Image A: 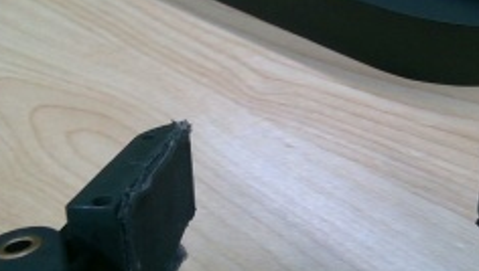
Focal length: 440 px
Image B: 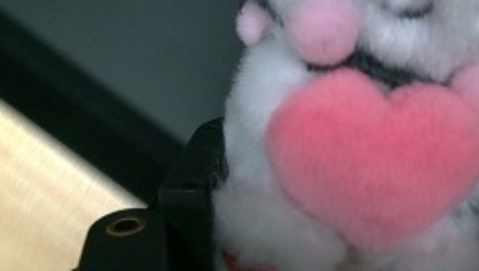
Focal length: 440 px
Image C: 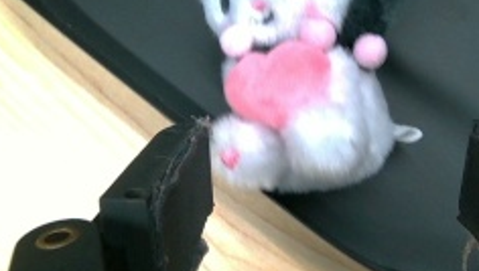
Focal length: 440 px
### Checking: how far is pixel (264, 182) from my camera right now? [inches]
5.3 in.

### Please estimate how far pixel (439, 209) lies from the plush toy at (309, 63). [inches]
3.2 in.

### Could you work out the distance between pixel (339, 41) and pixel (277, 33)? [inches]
0.7 in.

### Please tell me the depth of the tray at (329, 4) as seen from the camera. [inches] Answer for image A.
6.7 in.

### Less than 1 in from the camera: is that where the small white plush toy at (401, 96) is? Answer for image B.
No.

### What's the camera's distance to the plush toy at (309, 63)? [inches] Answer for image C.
4.8 in.

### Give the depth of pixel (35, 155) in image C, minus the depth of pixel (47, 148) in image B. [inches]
2.0 in.

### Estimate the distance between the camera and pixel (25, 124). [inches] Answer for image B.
5.3 in.

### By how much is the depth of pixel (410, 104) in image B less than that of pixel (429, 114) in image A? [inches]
3.8 in.

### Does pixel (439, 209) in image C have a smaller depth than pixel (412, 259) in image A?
No.

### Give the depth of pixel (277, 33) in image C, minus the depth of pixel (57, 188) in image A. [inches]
-1.1 in.

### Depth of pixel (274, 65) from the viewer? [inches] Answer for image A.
7.2 in.

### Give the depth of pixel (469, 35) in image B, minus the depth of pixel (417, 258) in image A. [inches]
-2.6 in.

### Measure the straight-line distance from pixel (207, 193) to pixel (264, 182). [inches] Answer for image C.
1.4 in.

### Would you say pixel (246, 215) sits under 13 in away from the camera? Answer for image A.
Yes.

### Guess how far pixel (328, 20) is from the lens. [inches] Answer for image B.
2.4 in.

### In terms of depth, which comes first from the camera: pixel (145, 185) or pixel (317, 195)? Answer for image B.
Pixel (317, 195).

